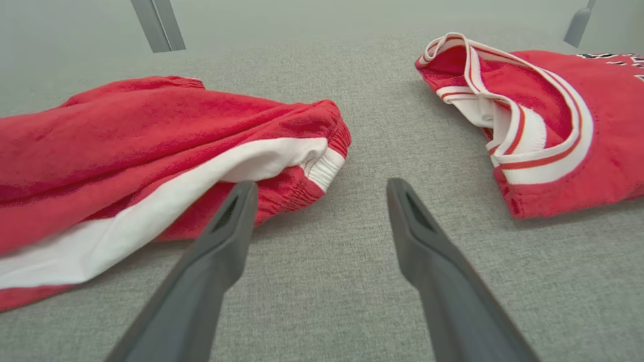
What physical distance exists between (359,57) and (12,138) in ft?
0.940

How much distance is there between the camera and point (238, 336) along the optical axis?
151 mm

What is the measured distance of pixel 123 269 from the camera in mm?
171

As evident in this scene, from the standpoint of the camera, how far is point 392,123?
0.246 m

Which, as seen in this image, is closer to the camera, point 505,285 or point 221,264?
point 221,264

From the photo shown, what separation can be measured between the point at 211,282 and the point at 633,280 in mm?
202

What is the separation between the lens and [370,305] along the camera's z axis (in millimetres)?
159

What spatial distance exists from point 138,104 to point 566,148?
0.228 m

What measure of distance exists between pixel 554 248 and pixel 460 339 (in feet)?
0.480

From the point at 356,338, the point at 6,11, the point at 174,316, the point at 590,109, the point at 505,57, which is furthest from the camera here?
the point at 6,11

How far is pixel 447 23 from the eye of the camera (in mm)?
413

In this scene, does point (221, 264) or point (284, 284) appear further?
point (284, 284)

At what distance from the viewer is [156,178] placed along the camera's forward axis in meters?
0.169

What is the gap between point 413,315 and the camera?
0.156 meters

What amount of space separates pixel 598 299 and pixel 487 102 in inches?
5.01

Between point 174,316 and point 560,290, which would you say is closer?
point 174,316

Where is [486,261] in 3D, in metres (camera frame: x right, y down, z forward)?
(0.084, 0.041, 0.172)

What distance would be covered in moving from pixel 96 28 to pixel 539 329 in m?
0.846

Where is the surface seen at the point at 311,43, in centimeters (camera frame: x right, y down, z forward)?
(-1.3, -16.2, 37.2)

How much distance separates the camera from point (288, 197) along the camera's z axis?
0.162 m

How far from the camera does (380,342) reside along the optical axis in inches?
5.85

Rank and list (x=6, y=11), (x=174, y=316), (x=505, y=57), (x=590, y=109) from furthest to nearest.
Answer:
(x=6, y=11), (x=505, y=57), (x=590, y=109), (x=174, y=316)

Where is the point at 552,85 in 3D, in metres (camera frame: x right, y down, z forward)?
(0.149, -0.062, 0.211)
